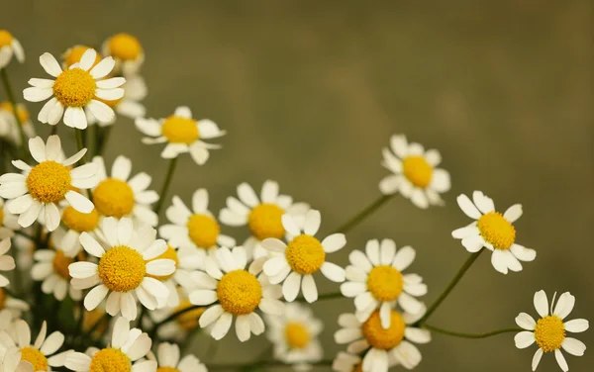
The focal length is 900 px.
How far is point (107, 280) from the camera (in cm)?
16.0
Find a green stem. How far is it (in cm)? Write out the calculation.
Location: (471, 334)
Edges: (423, 326), (523, 329)
Size in the image = sqrt((523 - 423)**2 + (329 - 326)**2) = 100 px
Physical size ~ 1.9 cm
Depth = focal length * physical size / size in the image = 900 * 1.9 / 100 = 17.1 cm
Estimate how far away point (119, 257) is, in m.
0.160
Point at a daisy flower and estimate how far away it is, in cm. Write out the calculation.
Location: (123, 268)
Edges: (84, 305), (155, 234)
Size in the image = sqrt((155 - 84)**2 + (305 - 234)**2) = 100 px
Physical size ~ 1.8 cm
Depth = focal length * physical size / size in the image = 900 * 1.8 / 100 = 16.2 cm
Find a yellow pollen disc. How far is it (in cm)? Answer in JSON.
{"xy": [122, 268], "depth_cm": 15.9}
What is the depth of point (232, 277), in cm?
16.8
